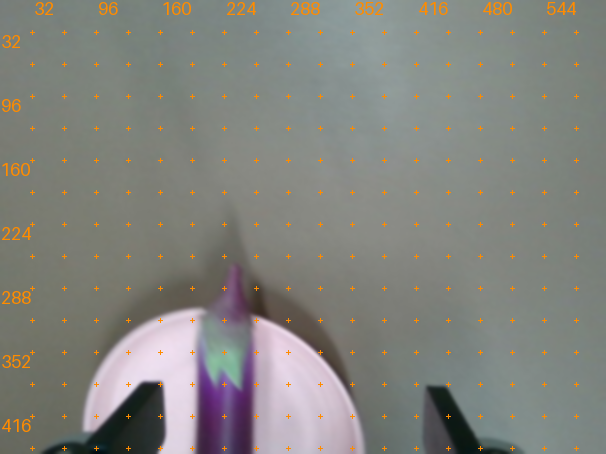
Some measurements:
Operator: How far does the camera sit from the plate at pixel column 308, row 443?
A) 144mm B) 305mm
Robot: B
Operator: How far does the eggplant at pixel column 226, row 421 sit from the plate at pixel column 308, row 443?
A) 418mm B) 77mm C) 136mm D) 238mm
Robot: B
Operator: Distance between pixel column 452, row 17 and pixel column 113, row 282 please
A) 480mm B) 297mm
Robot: B
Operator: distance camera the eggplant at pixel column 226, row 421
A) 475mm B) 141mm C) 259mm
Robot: C
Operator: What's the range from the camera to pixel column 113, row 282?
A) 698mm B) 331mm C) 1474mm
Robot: B
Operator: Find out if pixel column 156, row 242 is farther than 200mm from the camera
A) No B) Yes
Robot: B
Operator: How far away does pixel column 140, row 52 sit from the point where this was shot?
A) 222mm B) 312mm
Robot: B
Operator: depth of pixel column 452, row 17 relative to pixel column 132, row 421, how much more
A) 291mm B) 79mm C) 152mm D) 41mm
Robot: C
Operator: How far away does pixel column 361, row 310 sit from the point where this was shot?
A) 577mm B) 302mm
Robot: B
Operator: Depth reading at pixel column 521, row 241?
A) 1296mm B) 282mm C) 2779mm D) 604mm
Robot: B
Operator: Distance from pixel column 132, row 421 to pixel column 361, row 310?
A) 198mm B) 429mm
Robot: A
